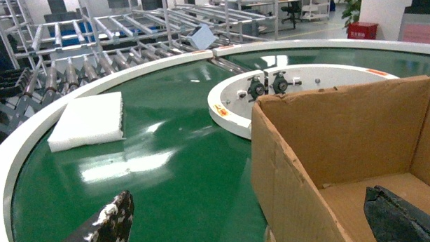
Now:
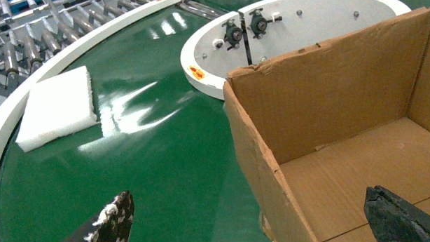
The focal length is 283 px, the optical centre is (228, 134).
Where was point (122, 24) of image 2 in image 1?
[159, 66]
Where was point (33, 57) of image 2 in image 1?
[72, 81]
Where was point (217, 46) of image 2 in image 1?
[240, 96]
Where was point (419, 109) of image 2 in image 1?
[420, 165]
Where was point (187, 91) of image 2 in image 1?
[209, 126]
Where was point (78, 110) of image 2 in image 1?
[108, 125]
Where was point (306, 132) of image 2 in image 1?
[316, 166]
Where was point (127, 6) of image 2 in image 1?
[162, 55]
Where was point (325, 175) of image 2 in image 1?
[330, 208]
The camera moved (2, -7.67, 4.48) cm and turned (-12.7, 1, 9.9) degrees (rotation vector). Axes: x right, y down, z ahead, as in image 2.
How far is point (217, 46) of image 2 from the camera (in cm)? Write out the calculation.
Same point in image 1: (240, 96)
Lens distortion: small
With the camera's turn undone = (240, 96) rotated by (12.7, -1, -9.9) degrees = (223, 28)
Parallax in y = 28 - 46 = -18 px
Pixels from centre = 28 - 134 = -106 px
Depth = (focal length * move down - pixels from centre * move ahead) / parallax = (283 * (-7.67) - (-106) * 4.48) / (-18) = (-2170.61 - (-474.88)) / (-18) = -1695.73 / (-18) = 94.2 cm
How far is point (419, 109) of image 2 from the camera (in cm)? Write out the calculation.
Same point in image 1: (420, 165)
Lens distortion: small
With the camera's turn undone = (420, 165) rotated by (12.7, -1, -9.9) degrees = (412, 69)
Parallax in y = 69 - 109 = -40 px
Pixels from centre = 69 - 134 = -65 px
Depth = (focal length * move down - pixels from centre * move ahead) / parallax = (283 * (-7.67) - (-65) * 4.48) / (-40) = (-2170.61 - (-291.2)) / (-40) = -1879.41 / (-40) = 47.0 cm
